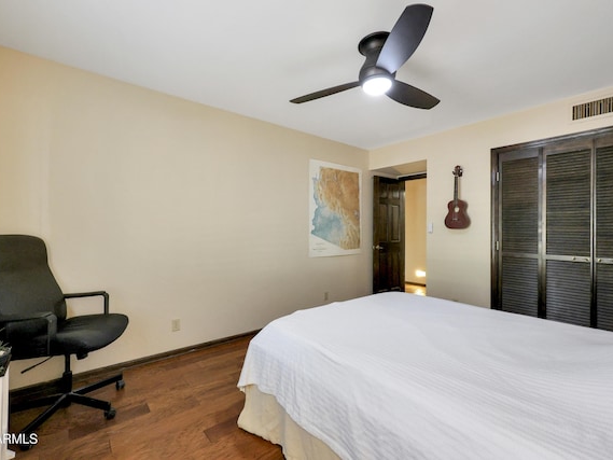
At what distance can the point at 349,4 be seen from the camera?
1.59 m

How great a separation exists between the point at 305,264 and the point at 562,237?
107 inches

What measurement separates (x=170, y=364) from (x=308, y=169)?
8.64 feet

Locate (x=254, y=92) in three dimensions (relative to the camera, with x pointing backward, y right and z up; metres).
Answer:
(-2.64, -0.47, 1.26)

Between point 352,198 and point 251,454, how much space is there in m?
3.33

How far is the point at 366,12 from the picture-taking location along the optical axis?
64.9 inches

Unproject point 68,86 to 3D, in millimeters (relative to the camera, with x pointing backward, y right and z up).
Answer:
(-2216, -1836, 1107)

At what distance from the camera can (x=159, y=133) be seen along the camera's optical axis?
264 centimetres

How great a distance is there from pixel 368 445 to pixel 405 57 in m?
1.88

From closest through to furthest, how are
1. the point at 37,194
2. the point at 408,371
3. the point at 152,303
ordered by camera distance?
the point at 408,371 < the point at 37,194 < the point at 152,303

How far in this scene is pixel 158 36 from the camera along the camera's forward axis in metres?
1.87

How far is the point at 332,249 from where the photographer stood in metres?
4.02

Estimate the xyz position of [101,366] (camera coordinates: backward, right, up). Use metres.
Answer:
(-2.34, -1.67, -1.11)

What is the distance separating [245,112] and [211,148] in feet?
1.81

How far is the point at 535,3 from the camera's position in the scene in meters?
1.60

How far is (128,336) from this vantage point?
247cm

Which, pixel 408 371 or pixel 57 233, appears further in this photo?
pixel 57 233

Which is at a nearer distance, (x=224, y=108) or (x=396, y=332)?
(x=396, y=332)

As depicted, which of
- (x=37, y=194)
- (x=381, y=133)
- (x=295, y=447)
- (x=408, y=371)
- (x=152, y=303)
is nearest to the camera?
(x=408, y=371)

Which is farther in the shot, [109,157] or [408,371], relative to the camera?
[109,157]

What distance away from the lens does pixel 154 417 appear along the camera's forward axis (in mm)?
1836

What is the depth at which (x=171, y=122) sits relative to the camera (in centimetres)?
270

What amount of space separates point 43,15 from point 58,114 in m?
0.69
